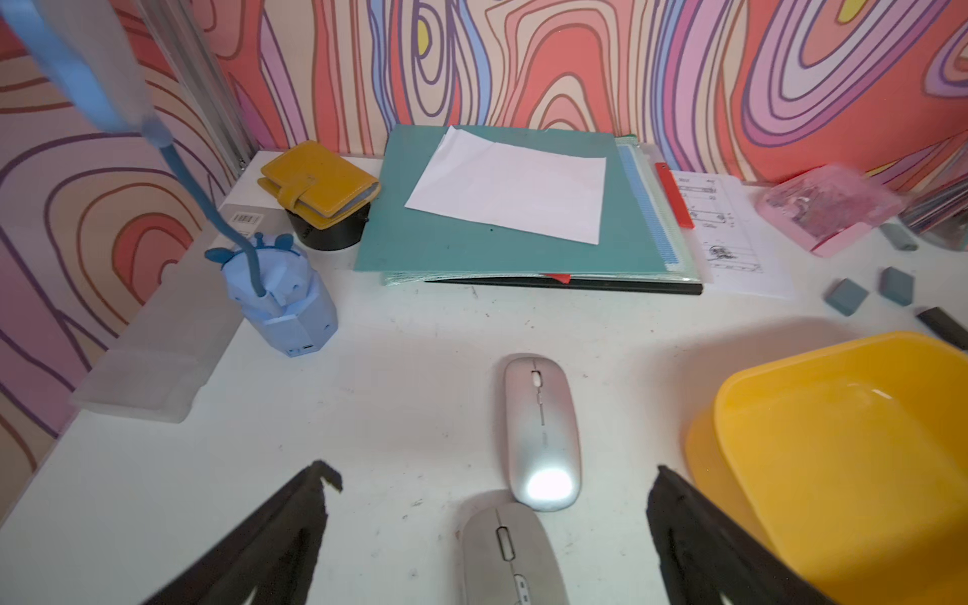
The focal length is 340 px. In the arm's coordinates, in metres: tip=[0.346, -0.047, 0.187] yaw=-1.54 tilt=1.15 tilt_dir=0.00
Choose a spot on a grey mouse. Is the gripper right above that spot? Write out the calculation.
Grey mouse: at (505, 554)
Spot straight below the gripper: (470, 543)
Error right in the picture ≈ 0.022 m
Error up in the picture ≈ -0.006 m
Picture right, in the arm's axes = (cos(yaw), sin(yaw)) = (cos(-1.54), sin(-1.54)) = (0.031, -1.000)
Picture up, in the arm's axes = (-sin(yaw), cos(yaw)) = (1.000, 0.031)
Move = error right × picture right + error up × picture up = 0.022 × (0.031, -1.000) + (-0.006) × (1.000, 0.031) = (-0.005, -0.022) m
Target = tip + move = (0.346, -0.047) + (-0.005, -0.022) = (0.341, -0.069) m
Length of the move = √((-0.005)² + (-0.022)²) = 0.023 m
Lined up (within 0.02 m)? 0.023 ≥ 0.02, so no
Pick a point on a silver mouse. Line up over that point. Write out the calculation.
Silver mouse: at (542, 430)
Spot straight below the gripper: (470, 543)
Error right in the picture ≈ 0.052 m
Error up in the picture ≈ 0.066 m
Picture right, in the arm's axes = (cos(yaw), sin(yaw)) = (cos(-1.54), sin(-1.54)) = (0.031, -1.000)
Picture up, in the arm's axes = (-sin(yaw), cos(yaw)) = (1.000, 0.031)
Move = error right × picture right + error up × picture up = 0.052 × (0.031, -1.000) + 0.066 × (1.000, 0.031) = (0.068, -0.050) m
Target = tip + move = (0.346, -0.047) + (0.068, -0.050) = (0.414, -0.097) m
Length of the move = √(0.068² + (-0.050)²) = 0.084 m
Lined up to begin with (within 0.02 m)? 0.084 ≥ 0.02, so no
